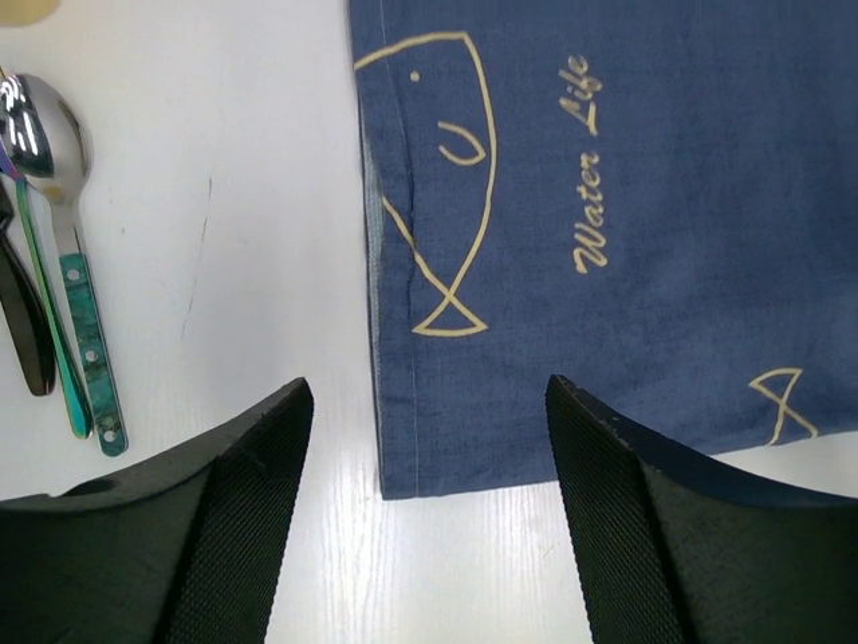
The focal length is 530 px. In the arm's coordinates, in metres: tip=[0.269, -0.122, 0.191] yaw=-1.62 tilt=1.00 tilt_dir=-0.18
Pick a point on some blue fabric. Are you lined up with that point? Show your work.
Blue fabric: pixel (618, 180)
Spot straight below the gripper: (370, 384)
Gap right in the image ≈ 0.175 m
Gap up in the image ≈ 0.145 m
Image right, in the arm's axes = (cos(yaw), sin(yaw)) = (cos(-1.62), sin(-1.62)) = (-0.049, -0.999)
Image up, in the arm's axes = (-sin(yaw), cos(yaw)) = (0.999, -0.049)
Move = gap right * image right + gap up * image up = 0.175 * (-0.049, -0.999) + 0.145 * (0.999, -0.049) = (0.136, -0.182) m
Target = tip + move = (0.269, -0.122) + (0.136, -0.182) = (0.405, -0.304) m
Length of the move = sqrt(0.136^2 + (-0.182)^2) = 0.227 m
Lined up (within 0.02 m)? 0.227 >= 0.02, so no
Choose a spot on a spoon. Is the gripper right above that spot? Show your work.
Spoon: pixel (43, 137)
Spot straight below the gripper: (370, 384)
Gap right in the image ≈ -0.181 m
Gap up in the image ≈ 0.134 m
Image right, in the arm's axes = (cos(yaw), sin(yaw)) = (cos(-1.62), sin(-1.62)) = (-0.049, -0.999)
Image up, in the arm's axes = (-sin(yaw), cos(yaw)) = (0.999, -0.049)
Move = gap right * image right + gap up * image up = -0.181 * (-0.049, -0.999) + 0.134 * (0.999, -0.049) = (0.143, 0.174) m
Target = tip + move = (0.269, -0.122) + (0.143, 0.174) = (0.412, 0.052) m
Length of the move = sqrt(0.143^2 + 0.174^2) = 0.225 m
Lined up (within 0.02 m)? 0.225 >= 0.02, so no
